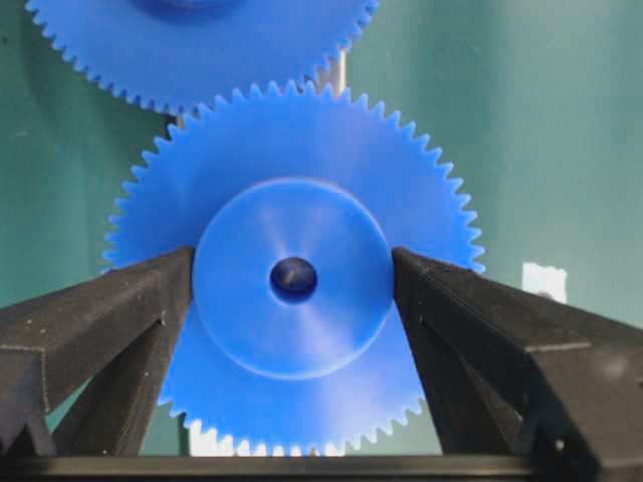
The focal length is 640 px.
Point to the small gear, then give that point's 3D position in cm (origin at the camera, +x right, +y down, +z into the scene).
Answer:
[292, 151], at (-0.4, -2.2, 16.6)

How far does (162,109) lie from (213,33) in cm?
2.7

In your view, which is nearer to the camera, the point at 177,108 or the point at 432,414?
the point at 432,414

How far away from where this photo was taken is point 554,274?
0.24m

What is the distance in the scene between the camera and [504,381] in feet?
0.32

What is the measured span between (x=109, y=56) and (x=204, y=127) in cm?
4.7

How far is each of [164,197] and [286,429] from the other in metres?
0.07

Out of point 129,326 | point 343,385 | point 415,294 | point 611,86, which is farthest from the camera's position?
point 611,86

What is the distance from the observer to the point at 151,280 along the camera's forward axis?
0.437 ft

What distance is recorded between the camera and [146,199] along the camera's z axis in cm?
16.6

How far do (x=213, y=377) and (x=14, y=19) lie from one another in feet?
0.55

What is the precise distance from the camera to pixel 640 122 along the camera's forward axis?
0.24 metres

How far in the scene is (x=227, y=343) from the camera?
6.36 inches

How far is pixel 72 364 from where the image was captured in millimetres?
96

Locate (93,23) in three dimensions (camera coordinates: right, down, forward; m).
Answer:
(-0.063, -0.063, 0.187)

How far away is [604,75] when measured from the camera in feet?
0.77

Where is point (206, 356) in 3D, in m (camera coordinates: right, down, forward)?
(-0.028, 0.032, 0.172)
